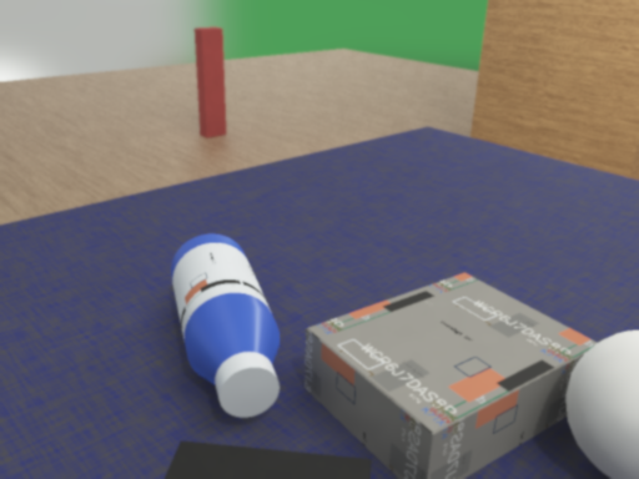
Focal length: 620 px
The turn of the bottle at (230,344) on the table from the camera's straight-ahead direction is 18 deg.
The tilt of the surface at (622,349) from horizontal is 35 deg.
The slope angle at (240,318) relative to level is 26 deg.
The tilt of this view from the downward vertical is 66 deg.
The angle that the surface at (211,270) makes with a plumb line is 79 deg.
